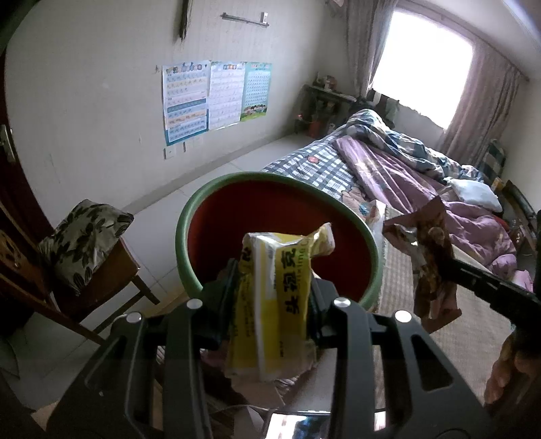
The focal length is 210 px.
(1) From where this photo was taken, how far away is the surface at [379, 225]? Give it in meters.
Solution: 0.4 meters.
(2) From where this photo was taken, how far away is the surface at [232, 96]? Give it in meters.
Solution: 1.5 meters.
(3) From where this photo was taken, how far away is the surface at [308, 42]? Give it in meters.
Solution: 1.8 meters.
